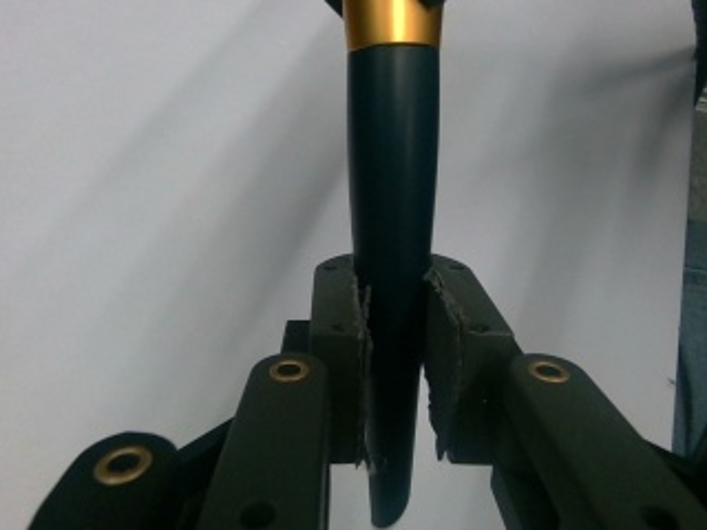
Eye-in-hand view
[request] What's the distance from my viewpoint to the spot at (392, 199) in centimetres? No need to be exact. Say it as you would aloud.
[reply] Nine centimetres
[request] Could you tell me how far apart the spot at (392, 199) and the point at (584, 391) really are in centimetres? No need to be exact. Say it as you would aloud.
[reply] Five centimetres
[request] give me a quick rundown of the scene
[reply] A black two-jaw gripper is closed around a dark, tapered handle with a gold collar at its top end. Behind it is a plain pale surface with soft shadows, and a strip of something blue and grey shows along the right edge.
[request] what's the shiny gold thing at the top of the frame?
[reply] a metallic gold band or collar
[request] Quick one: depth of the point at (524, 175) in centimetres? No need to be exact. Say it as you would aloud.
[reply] Twenty-five centimetres
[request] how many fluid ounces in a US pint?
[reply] A US pint is 16 US fluid ounces.
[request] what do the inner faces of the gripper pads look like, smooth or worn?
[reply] They look worn, with rough, ragged edges.
